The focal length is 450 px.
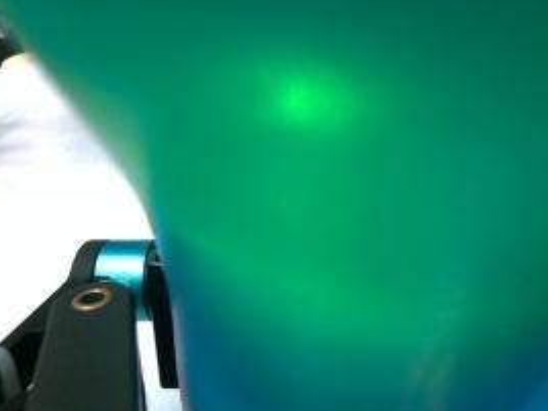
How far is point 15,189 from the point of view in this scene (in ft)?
0.786

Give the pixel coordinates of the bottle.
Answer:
[377,150]

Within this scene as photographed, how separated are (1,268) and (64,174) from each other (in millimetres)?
68

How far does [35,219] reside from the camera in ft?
0.721

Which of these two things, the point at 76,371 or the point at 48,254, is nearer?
the point at 76,371

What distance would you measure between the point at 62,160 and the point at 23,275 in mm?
87

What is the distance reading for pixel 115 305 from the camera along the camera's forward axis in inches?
2.87

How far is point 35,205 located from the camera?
0.228m

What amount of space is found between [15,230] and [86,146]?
7.2 cm

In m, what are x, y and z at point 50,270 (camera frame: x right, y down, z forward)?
(-0.097, 0.028, 0.194)

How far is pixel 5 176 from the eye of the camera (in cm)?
24.9

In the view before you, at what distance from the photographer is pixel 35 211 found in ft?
0.736

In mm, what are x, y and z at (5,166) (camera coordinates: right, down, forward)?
(-155, -22, 256)

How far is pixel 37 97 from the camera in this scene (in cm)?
32.0

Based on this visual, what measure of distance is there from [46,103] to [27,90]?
1.23 inches

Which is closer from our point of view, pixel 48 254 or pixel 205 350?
pixel 205 350

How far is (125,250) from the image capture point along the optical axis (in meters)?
0.092
